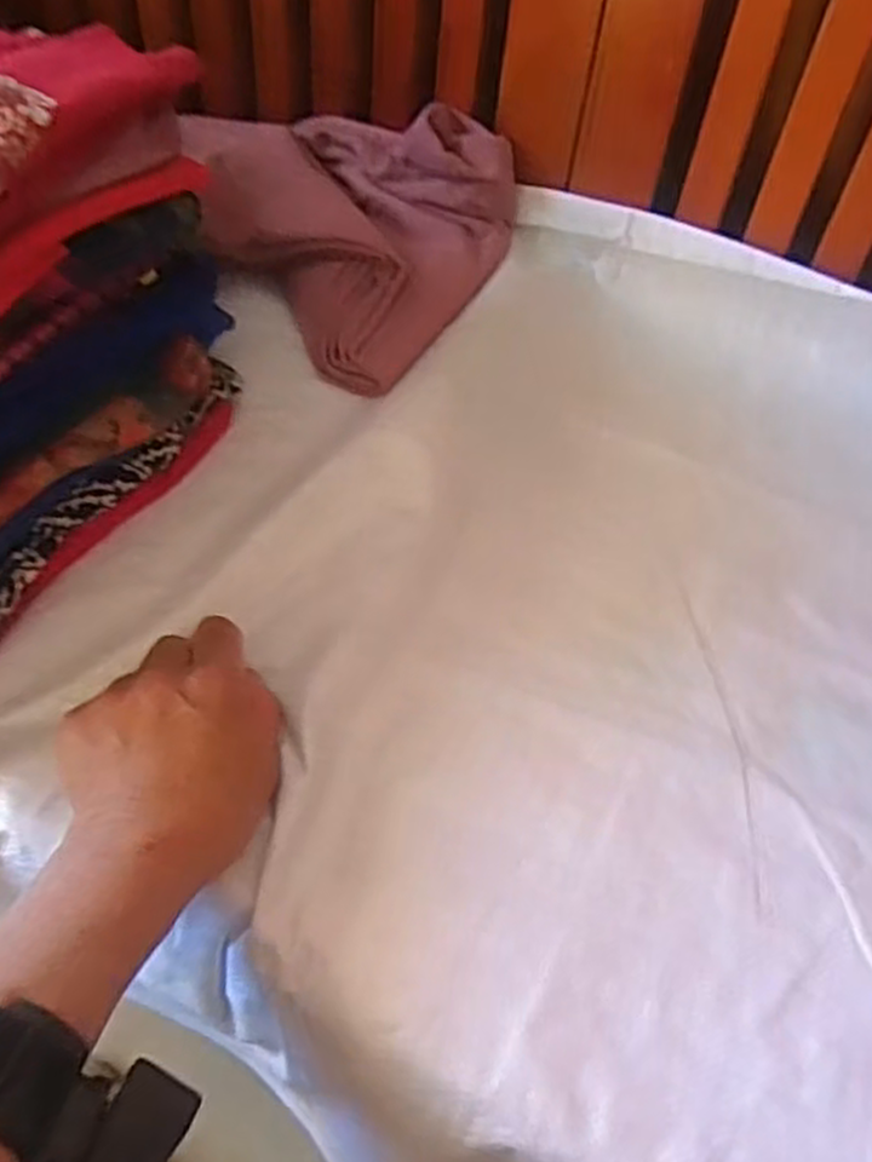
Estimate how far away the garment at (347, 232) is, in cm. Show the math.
Endpoints: (204, 228), (514, 228)
Real size ≈ 19.7 cm
Size in pixels = 514 − 204 = 310 px
Focal length ≈ 920 px
Distance = focal length × real size ÷ size in pixels = 920 × 19.7 ÷ 310 = 58.5 cm
